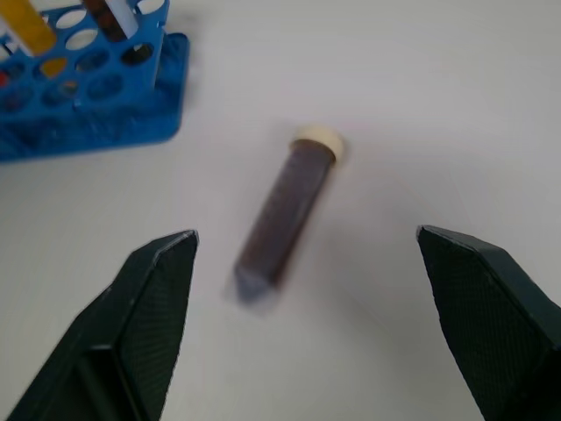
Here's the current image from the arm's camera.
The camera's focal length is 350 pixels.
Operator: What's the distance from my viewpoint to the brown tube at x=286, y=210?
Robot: roughly 19.7 centimetres
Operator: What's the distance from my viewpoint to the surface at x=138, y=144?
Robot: roughly 27.2 centimetres
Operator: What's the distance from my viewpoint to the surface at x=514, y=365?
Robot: roughly 6.2 centimetres
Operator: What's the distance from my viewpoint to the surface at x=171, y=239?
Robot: roughly 8.7 centimetres
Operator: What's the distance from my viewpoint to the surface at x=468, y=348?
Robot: roughly 7.5 centimetres
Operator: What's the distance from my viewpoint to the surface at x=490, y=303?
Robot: roughly 6.8 centimetres
